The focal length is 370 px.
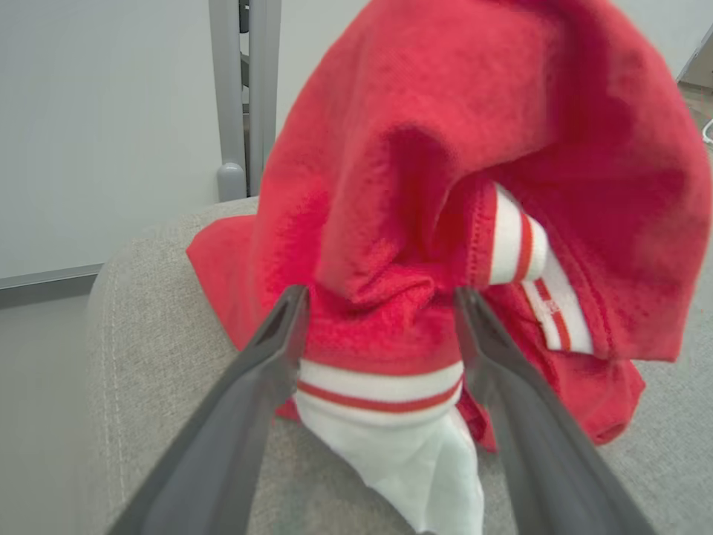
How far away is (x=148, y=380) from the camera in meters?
0.190

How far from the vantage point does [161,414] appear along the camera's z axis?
17.7 cm

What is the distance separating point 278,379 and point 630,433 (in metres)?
0.197

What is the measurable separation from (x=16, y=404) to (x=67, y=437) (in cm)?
8.8

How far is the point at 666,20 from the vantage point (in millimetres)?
673

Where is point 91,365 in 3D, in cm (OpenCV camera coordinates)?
(-15.7, 5.8, 21.7)

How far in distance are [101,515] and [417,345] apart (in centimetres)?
17.1

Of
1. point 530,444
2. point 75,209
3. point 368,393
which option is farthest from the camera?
point 75,209

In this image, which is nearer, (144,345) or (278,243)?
(278,243)

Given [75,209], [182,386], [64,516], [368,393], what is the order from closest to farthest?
[368,393] < [182,386] < [64,516] < [75,209]

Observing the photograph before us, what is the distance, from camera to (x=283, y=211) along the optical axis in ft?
0.379

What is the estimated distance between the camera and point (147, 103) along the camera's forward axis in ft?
1.451

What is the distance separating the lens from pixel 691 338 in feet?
0.788

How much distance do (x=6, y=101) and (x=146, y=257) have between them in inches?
12.44

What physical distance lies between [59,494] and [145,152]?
0.422 metres

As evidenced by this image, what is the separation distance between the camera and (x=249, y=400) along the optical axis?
7.3cm

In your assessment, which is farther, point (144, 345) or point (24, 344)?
point (24, 344)

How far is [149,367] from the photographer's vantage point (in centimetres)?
19.5

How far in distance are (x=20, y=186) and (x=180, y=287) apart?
1.284 ft

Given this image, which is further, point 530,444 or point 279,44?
point 279,44

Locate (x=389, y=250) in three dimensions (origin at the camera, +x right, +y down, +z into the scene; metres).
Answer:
(0.009, -0.005, 0.097)

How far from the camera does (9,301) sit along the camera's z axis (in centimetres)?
57.2

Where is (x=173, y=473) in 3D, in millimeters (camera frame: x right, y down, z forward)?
(-29, 32, 57)
